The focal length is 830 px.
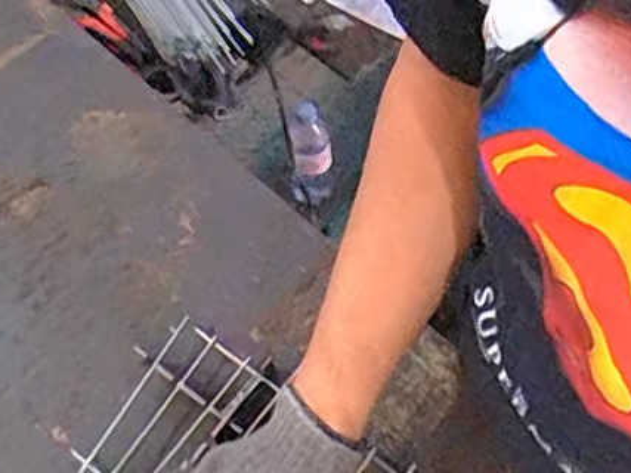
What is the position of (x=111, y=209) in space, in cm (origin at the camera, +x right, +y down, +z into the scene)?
(-16.7, -2.2, 68.3)

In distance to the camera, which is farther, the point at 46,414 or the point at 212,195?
the point at 212,195

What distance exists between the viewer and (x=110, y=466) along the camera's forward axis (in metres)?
0.561

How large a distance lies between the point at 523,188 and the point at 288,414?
8.61 inches

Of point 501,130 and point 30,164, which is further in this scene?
point 30,164

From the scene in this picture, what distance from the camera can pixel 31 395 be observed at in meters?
0.601

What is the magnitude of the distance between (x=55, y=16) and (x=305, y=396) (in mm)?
505

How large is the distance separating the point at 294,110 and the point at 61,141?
666 millimetres

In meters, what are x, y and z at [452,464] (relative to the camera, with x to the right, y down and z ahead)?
(0.089, 0.148, 0.539)

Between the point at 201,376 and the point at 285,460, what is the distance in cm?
13.4

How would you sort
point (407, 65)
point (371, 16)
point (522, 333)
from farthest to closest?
point (371, 16)
point (407, 65)
point (522, 333)

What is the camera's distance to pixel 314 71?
1.388 meters

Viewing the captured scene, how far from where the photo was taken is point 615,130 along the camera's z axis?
0.885ft

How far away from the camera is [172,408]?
0.578 metres

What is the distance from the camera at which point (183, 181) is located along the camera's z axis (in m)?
0.684

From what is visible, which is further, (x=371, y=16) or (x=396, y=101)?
(x=371, y=16)

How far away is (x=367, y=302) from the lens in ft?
1.575

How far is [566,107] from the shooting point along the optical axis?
0.283 metres

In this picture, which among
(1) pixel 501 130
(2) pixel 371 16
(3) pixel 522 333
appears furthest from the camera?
(2) pixel 371 16

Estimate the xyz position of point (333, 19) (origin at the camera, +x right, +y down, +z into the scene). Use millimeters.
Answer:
(30, -363, 1391)

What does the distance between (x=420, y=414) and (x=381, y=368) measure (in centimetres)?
9.7

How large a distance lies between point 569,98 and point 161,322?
42.2cm

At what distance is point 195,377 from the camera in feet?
1.932
